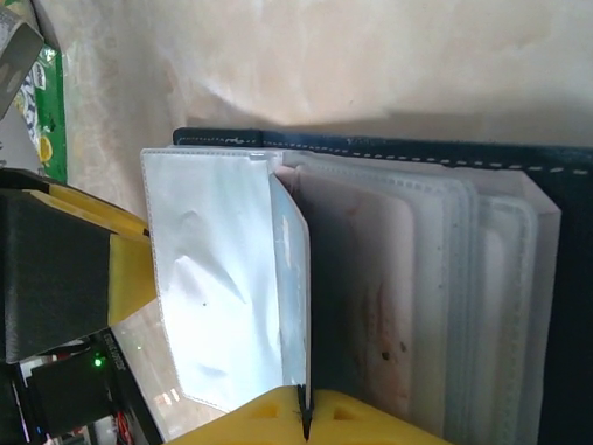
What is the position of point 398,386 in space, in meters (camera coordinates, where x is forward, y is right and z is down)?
(0.085, 0.019, 0.031)

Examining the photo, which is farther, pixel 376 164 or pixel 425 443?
pixel 376 164

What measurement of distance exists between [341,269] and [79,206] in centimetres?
15.6

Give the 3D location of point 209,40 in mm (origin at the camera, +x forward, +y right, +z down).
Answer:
(148, -28, -58)

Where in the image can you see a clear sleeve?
(218, 272)

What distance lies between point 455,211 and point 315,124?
0.052m

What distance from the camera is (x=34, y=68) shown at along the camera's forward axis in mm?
352

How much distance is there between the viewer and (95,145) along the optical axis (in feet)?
1.013

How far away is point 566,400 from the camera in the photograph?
0.229 feet

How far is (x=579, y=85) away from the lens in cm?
6.3

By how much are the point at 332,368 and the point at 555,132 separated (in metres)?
0.067

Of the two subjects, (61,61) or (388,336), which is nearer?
(388,336)

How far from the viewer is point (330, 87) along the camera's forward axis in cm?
10.6

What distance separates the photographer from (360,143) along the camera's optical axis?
100 mm

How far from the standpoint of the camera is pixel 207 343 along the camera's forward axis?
16.0 cm

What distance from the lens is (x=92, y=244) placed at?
0.542ft

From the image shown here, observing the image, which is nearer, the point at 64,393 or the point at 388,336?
the point at 388,336
